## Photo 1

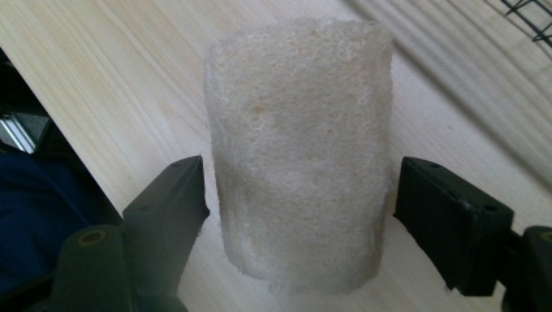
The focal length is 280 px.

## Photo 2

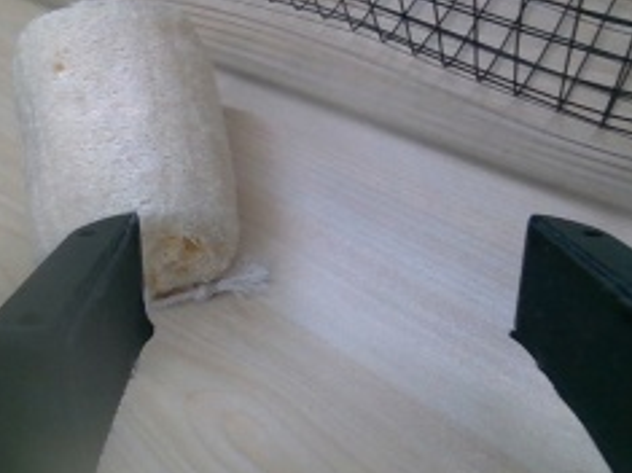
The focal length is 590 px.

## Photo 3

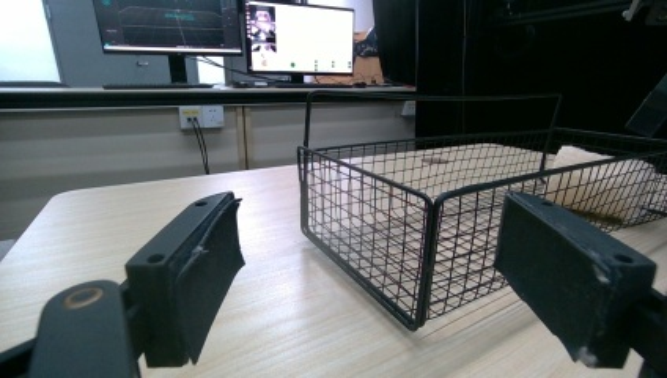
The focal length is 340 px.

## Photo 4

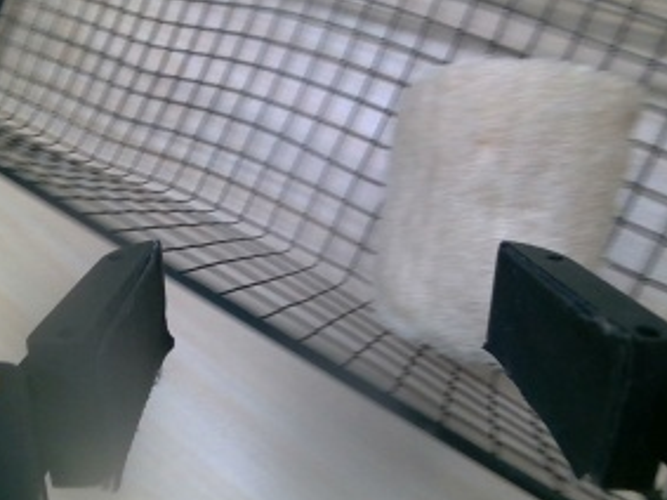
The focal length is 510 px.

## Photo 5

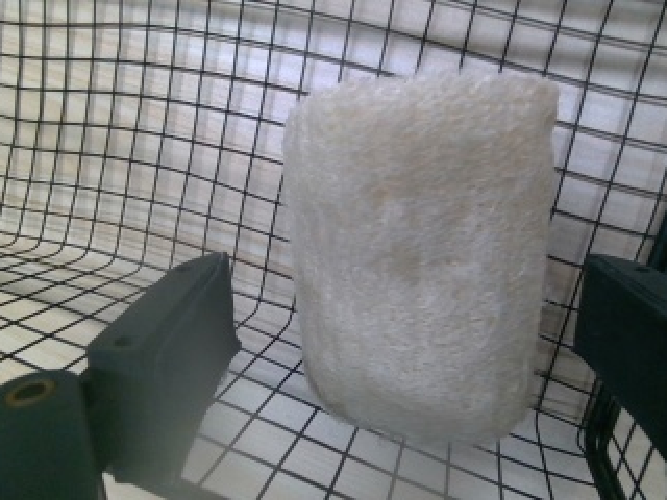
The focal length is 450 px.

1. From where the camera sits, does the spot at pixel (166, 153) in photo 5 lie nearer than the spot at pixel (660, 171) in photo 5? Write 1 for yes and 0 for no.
0
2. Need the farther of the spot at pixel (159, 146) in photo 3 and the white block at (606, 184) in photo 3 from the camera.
The spot at pixel (159, 146) in photo 3
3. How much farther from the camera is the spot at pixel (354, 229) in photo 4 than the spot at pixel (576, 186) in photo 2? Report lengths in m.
0.032 m
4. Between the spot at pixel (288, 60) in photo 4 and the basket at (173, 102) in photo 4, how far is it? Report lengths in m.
0.061 m
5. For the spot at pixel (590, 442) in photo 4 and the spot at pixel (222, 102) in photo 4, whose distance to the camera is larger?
The spot at pixel (222, 102) in photo 4
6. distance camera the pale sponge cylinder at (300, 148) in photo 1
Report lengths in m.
0.070 m
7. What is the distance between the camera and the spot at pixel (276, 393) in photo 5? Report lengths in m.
0.177 m
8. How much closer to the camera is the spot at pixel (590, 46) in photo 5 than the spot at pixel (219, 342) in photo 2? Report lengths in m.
0.058 m
